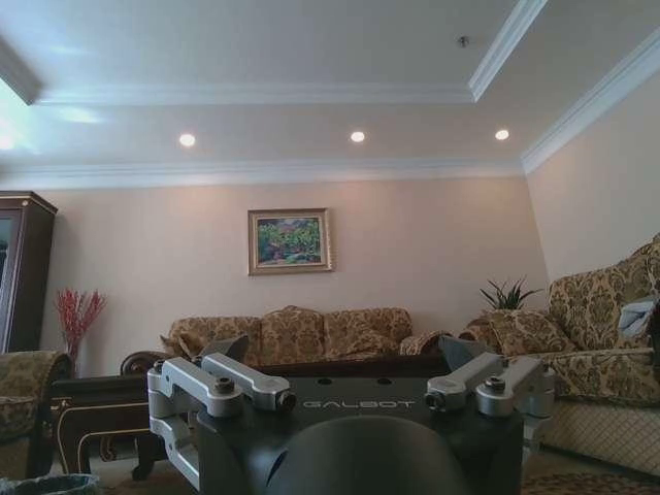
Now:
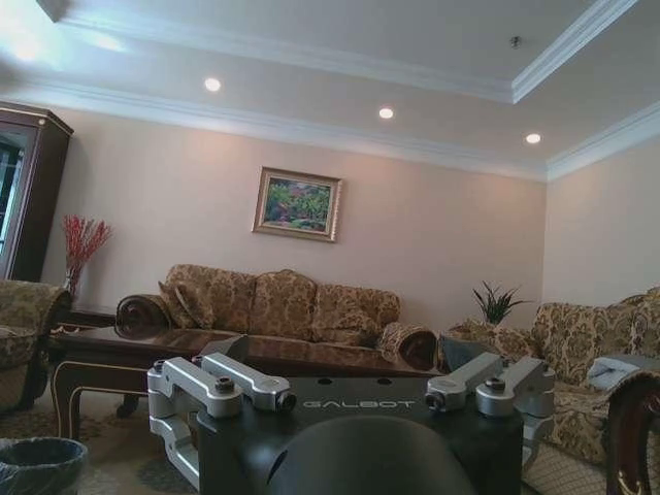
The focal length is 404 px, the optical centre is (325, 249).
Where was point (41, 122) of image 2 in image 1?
[24, 203]
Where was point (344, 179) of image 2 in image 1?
[330, 208]
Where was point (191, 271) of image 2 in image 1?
[192, 323]
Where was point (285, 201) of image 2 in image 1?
[276, 240]
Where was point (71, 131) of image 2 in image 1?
[55, 210]
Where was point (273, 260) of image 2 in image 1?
[274, 299]
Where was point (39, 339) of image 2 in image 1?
[40, 408]
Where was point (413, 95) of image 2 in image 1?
[379, 112]
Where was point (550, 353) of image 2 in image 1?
[574, 326]
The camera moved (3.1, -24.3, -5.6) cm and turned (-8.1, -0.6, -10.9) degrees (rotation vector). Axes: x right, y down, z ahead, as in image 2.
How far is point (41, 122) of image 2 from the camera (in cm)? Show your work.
Match in image 1: (24, 203)
Lens distortion: small
Corrected for the turn = (24, 203) rotated by (8.1, 0.6, 10.9) degrees = (40, 87)
Disparity in y = 87 − 122 = -35 px
Pixels from centre = 87 − 249 = -162 px
Depth = (focal length × move down − pixels from centre × move ahead) / disparity = (404 × (-24.3) − (-162) × (-5.6)) / (-35) = (-9817.2 − 907.2) / (-35) = -10724.4 / (-35) = 306.4 cm
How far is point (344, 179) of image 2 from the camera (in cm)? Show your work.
Match in image 1: (330, 208)
Lens distortion: small
Corrected for the turn = (330, 208) rotated by (8.1, 0.6, 10.9) degrees = (348, 152)
Disparity in y = 152 − 179 = -27 px
Pixels from centre = 152 − 249 = -97 px
Depth = (focal length × move down − pixels from centre × move ahead) / disparity = (404 × (-24.3) − (-97) × (-5.6)) / (-27) = (-9817.2 − 543.2) / (-27) = -10360.4 / (-27) = 383.7 cm
